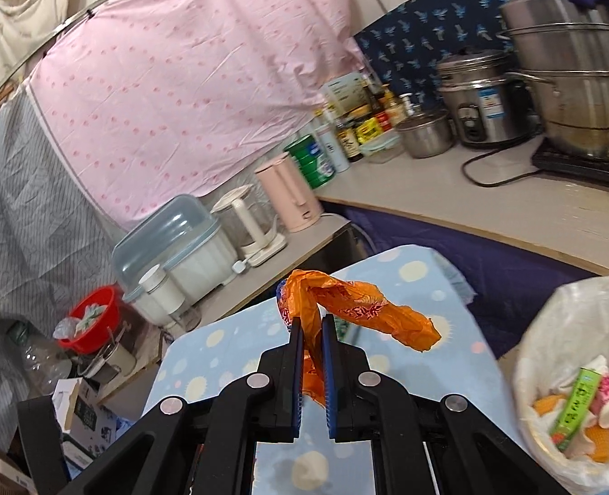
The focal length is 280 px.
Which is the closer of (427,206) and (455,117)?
(427,206)

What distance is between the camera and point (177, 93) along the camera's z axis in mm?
817

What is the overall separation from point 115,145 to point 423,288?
1017mm

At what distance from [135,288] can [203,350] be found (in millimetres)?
342

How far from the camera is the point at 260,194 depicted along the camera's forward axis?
994 millimetres

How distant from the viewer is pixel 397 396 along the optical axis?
64mm

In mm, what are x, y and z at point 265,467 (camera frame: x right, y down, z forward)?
(-55, 292, 288)

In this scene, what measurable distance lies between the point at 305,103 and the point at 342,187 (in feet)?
1.491

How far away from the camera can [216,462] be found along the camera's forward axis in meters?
0.042

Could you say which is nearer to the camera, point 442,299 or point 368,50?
point 442,299

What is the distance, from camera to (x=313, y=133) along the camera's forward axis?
0.999 meters

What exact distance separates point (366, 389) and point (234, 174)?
1.031 meters

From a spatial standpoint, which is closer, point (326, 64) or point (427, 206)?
point (427, 206)

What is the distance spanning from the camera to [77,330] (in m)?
0.685

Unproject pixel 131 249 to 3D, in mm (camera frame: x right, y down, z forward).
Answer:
(-556, 2, 782)

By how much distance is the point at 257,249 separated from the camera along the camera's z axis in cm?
89.3

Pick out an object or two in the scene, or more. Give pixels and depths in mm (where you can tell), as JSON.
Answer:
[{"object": "rice cooker", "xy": [479, 102], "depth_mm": 533}, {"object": "orange printed plastic bag", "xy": [357, 308]}, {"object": "red basin", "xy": [94, 319], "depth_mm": 714}]

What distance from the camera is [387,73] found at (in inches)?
41.37
